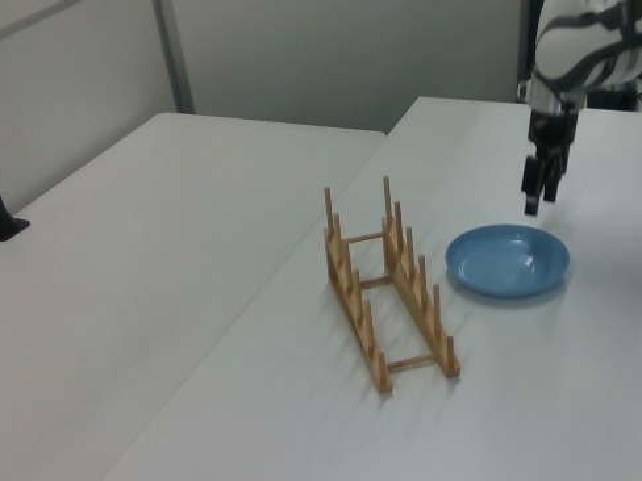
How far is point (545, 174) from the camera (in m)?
1.316
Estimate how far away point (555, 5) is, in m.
1.196
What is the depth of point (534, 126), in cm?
128.7
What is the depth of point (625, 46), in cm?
104.3
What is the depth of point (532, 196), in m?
1.308
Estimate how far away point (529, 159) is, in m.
1.274
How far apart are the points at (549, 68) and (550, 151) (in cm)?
19.8
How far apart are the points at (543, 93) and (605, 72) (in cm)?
13.2
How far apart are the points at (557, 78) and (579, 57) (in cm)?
4.5
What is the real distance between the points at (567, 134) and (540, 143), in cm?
4.5
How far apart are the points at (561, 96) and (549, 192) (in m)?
0.199
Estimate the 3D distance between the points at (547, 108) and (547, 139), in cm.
5.1
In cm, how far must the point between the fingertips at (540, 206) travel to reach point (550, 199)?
4.4
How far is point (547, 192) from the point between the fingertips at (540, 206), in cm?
4.6
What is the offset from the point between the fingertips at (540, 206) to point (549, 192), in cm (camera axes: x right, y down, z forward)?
2.2, -2.9, 2.8
